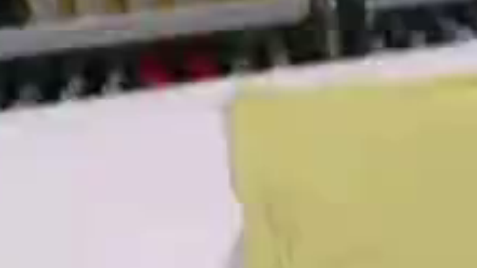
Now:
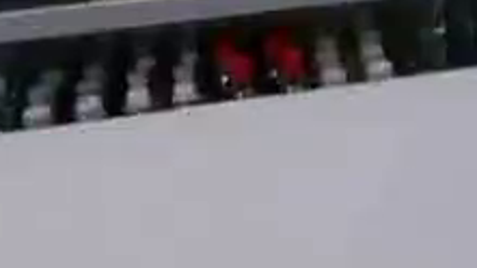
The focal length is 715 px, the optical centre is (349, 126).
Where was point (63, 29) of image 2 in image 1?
[0, 51]
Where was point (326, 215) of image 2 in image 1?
[205, 160]
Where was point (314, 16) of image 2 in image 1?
[227, 38]
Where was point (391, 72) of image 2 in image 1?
hidden
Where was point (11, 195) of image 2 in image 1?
out of view
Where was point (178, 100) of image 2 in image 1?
hidden
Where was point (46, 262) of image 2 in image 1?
out of view
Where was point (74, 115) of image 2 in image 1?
hidden
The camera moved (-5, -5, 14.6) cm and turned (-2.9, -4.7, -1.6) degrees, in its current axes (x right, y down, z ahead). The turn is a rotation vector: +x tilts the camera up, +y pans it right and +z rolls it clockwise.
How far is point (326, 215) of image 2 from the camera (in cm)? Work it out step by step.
In image 1: (205, 160)
Lens distortion: small
Corrected for the turn = (205, 160) rotated by (2.9, 4.7, 1.6) degrees = (265, 120)
Shift in y = 120 - 215 = -95 px
Pixels from centre = 120 - 126 = -6 px
Depth = (focal length * move down - pixels from centre * move ahead) / shift = (715 * (-5) - (-6) * 14.6) / (-95) = (-3575 - (-87.6)) / (-95) = -3487.4 / (-95) = 36.7 cm
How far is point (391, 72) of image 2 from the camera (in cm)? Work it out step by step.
In image 1: hidden, so can't triangulate
Depth by eye: about 108.7 cm
